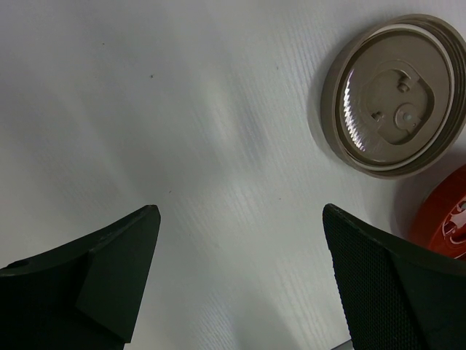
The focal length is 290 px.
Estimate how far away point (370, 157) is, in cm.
22.1
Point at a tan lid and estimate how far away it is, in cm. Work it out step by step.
Position in the image: (394, 106)
Opposite edges: (393, 20), (393, 177)
Size in pixels = 177 - 20 = 157 px
Physical size: about 11.4 cm
Depth = focal length * physical size / size in pixels = 290 * 11.4 / 157 = 21.1 cm
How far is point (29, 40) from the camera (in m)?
0.165
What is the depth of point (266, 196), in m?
0.223
